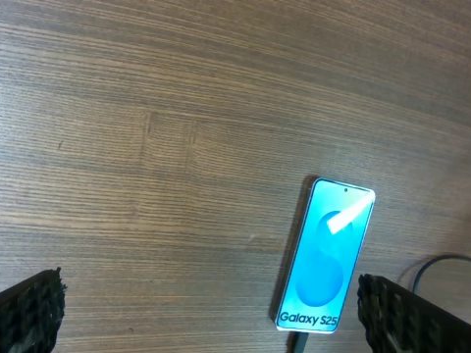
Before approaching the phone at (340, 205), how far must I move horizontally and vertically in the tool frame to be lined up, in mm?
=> right by 114 mm, then down by 81 mm
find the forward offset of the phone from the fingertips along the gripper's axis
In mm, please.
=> approximately 183 mm
